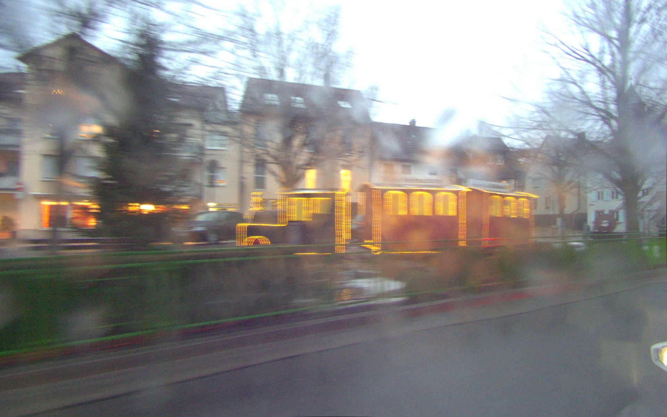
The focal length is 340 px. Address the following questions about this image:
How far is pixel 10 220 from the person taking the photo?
2242cm

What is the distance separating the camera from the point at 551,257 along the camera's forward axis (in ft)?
25.1

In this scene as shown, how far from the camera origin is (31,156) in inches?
874

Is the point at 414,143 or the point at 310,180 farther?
the point at 414,143

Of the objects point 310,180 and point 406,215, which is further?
point 310,180

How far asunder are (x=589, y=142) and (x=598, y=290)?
20.0ft

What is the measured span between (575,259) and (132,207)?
13133 mm

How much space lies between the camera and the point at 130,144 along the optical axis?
1081 centimetres

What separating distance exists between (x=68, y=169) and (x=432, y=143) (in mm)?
29129

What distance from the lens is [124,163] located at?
10399 millimetres

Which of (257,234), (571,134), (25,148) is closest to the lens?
(257,234)

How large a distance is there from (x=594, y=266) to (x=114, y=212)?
13.4 meters

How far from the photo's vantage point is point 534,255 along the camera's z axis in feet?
24.2

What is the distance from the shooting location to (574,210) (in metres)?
43.1

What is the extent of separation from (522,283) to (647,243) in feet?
18.3

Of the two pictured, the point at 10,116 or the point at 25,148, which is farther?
the point at 10,116

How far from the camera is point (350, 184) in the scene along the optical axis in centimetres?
2764

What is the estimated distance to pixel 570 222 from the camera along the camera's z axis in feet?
141

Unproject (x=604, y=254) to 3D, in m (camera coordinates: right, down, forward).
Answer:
(6.87, 1.07, 8.76)

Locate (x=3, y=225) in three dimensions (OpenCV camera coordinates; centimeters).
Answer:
(-2156, 88, 2217)

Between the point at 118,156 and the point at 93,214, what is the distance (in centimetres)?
261

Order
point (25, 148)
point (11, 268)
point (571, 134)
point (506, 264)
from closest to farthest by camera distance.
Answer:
point (11, 268)
point (506, 264)
point (571, 134)
point (25, 148)

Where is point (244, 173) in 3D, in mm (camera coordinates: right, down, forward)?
(-6767, -2640, 25330)
